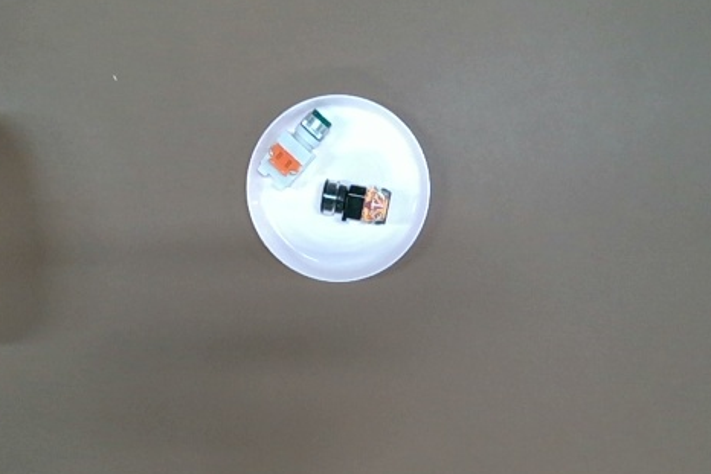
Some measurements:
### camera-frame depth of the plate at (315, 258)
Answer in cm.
It's 61.9 cm away.

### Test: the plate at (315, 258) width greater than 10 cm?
Yes.

